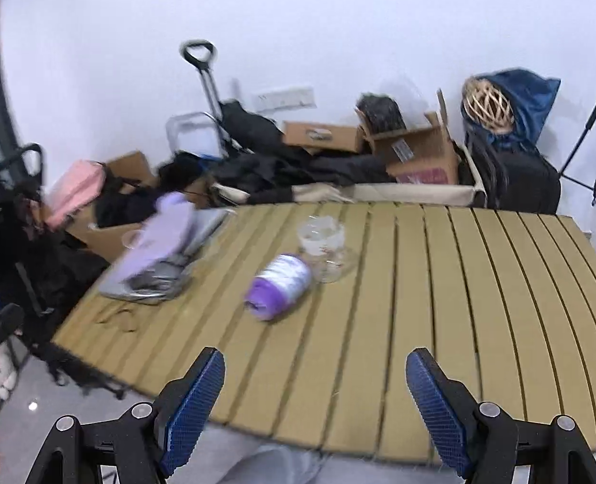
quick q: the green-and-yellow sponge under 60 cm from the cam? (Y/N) There isn't a green-and-yellow sponge in this view.
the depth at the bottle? Along the camera's viewing axis, the bottle is 40.6 cm out.
